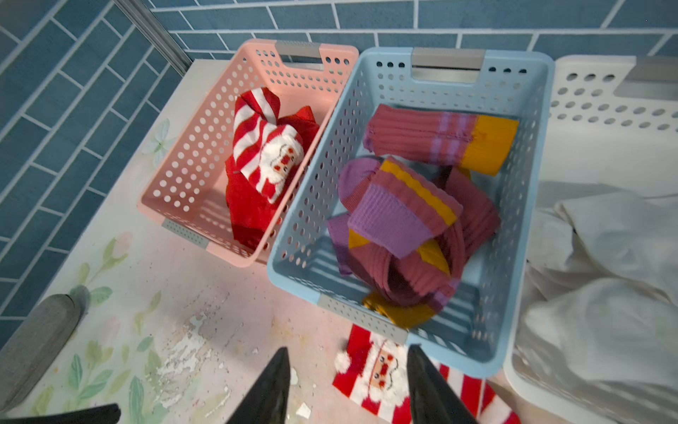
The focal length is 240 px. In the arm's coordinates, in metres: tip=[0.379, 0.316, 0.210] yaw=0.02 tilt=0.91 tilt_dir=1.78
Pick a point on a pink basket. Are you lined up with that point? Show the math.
Pink basket: at (182, 200)
Where the gripper would land if lowered straight down: (384, 343)
Gap right in the image ≈ -0.287 m
Gap up in the image ≈ 0.179 m
Image right, in the arm's axes = (cos(yaw), sin(yaw)) = (cos(0.02), sin(0.02)) = (1.000, 0.020)
Image up, in the arm's axes = (-sin(yaw), cos(yaw)) = (-0.020, 1.000)
Move = gap right · image right + gap up · image up = -0.287 · (1.000, 0.020) + 0.179 · (-0.020, 1.000) = (-0.291, 0.173) m
New position = tip + move = (0.379, 0.316) + (-0.291, 0.173) = (0.088, 0.489) m
Length of the move = √((-0.291)² + 0.173²) = 0.339 m
Lined up (within 0.02 m)? 0.339 ≥ 0.02, so no
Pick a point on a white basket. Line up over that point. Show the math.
White basket: at (611, 136)
Where the gripper would land if lowered straight down: (384, 343)
Gap right in the image ≈ 0.278 m
Gap up in the image ≈ 0.207 m
Image right, in the arm's axes = (cos(yaw), sin(yaw)) = (cos(0.02), sin(0.02)) = (1.000, 0.020)
Image up, in the arm's axes = (-sin(yaw), cos(yaw)) = (-0.020, 1.000)
Move = gap right · image right + gap up · image up = 0.278 · (1.000, 0.020) + 0.207 · (-0.020, 1.000) = (0.274, 0.213) m
New position = tip + move = (0.379, 0.316) + (0.274, 0.213) = (0.653, 0.529) m
Length of the move = √(0.274² + 0.213²) = 0.347 m
Lined up to begin with (within 0.02 m)? 0.347 ≥ 0.02, so no
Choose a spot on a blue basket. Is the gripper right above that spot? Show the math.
Blue basket: at (464, 337)
Where the gripper would land if lowered straight down: (384, 343)
Gap right in the image ≈ 0.083 m
Gap up in the image ≈ 0.005 m
Image right, in the arm's axes = (cos(yaw), sin(yaw)) = (cos(0.02), sin(0.02)) = (1.000, 0.020)
Image up, in the arm's axes = (-sin(yaw), cos(yaw)) = (-0.020, 1.000)
Move = gap right · image right + gap up · image up = 0.083 · (1.000, 0.020) + 0.005 · (-0.020, 1.000) = (0.083, 0.007) m
New position = tip + move = (0.379, 0.316) + (0.083, 0.007) = (0.462, 0.323) m
Length of the move = √(0.083² + 0.007²) = 0.083 m
Lined up (within 0.02 m)? 0.083 ≥ 0.02, so no
